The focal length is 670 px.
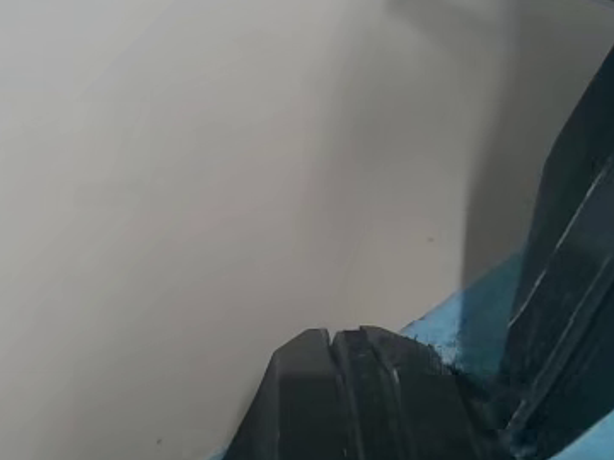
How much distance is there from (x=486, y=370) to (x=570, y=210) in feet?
0.08

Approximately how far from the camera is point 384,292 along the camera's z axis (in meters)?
0.11

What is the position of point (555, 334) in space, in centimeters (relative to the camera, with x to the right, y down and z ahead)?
(3.0, 1.3, 8.0)

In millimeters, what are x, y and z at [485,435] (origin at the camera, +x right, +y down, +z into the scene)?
(18, 21, 67)

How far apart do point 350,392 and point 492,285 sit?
4.6cm

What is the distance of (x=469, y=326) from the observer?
0.348 feet

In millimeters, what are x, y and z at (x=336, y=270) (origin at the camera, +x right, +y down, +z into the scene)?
(5, 7, 116)

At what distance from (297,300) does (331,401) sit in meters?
0.05

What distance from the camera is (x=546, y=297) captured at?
3.21 inches

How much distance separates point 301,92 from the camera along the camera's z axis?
0.14 metres

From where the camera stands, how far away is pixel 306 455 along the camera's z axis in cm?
6.0

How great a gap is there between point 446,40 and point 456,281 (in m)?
0.06

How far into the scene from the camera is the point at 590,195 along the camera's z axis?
81mm

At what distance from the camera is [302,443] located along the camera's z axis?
61mm

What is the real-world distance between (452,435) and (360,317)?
44 mm

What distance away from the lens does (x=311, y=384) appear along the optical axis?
6.9 cm

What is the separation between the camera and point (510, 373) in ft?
0.27
